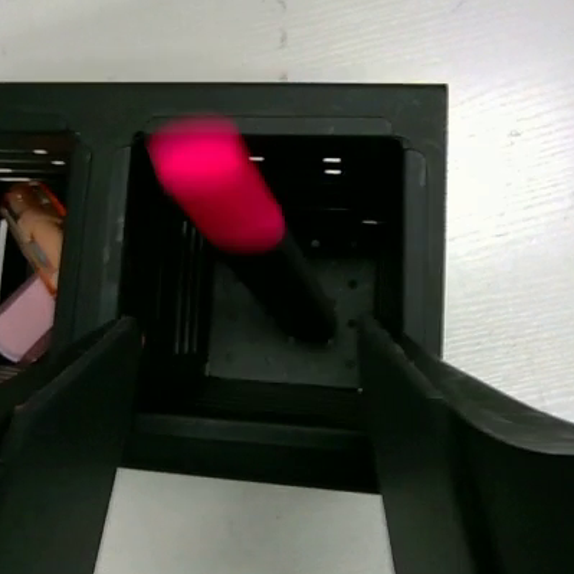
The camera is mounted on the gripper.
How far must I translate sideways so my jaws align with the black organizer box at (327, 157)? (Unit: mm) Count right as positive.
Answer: 23
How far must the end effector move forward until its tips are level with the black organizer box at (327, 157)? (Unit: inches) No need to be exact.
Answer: 2
